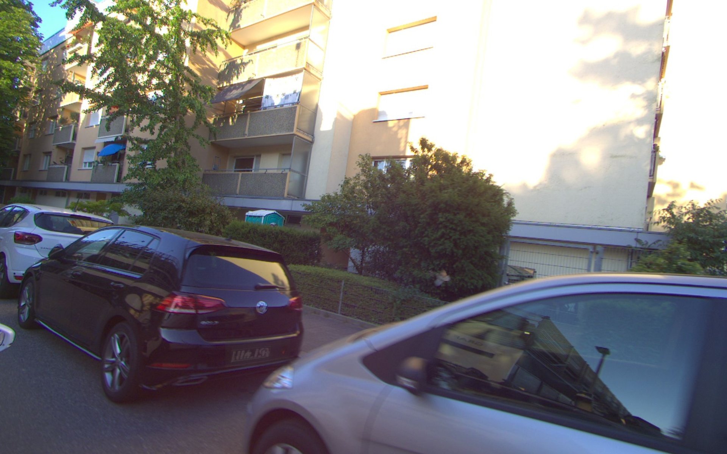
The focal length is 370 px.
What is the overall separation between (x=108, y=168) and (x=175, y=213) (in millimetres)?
13456

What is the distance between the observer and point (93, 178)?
2234cm

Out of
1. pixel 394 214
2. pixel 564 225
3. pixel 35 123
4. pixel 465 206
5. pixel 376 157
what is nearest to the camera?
pixel 465 206

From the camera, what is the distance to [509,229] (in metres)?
7.33

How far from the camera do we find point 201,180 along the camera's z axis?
54.0 ft

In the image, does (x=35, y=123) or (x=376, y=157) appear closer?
(x=376, y=157)

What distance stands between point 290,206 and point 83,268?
37.1 feet

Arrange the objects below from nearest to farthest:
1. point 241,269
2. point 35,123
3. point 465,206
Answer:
point 241,269 → point 465,206 → point 35,123

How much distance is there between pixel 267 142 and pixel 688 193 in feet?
78.7

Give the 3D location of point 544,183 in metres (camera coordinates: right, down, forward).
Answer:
(6.17, -1.77, 12.86)

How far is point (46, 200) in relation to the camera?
2841 centimetres

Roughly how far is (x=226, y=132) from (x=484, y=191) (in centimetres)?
1446

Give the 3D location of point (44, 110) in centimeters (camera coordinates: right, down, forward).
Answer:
(-2644, -1005, 3084)

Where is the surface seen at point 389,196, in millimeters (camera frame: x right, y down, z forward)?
(529, -870, 8207)

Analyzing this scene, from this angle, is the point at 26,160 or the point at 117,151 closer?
the point at 117,151

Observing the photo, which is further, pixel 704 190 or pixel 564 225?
pixel 704 190

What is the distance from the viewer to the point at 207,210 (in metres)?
12.1

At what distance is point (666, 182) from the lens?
73.8 ft

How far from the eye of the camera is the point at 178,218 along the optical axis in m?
11.4

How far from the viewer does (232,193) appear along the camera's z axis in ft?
57.5

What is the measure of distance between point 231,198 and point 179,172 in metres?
2.60

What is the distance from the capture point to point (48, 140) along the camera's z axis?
1148 inches

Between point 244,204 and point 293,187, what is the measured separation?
2.31 metres
